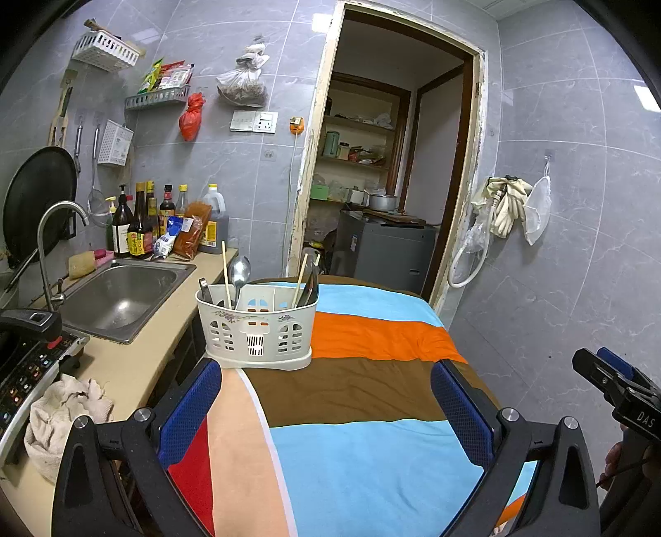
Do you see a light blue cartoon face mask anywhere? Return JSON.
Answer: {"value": false}
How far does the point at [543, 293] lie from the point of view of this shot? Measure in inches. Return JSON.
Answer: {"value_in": 25.9}
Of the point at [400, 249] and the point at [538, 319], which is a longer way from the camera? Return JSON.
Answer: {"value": "point at [400, 249]"}
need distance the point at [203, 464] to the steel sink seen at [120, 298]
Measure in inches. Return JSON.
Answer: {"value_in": 29.0}
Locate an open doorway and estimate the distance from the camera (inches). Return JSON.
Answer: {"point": [380, 186], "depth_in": 84.8}
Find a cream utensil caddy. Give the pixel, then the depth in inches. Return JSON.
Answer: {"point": [257, 329], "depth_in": 14.1}
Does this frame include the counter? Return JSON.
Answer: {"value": true}
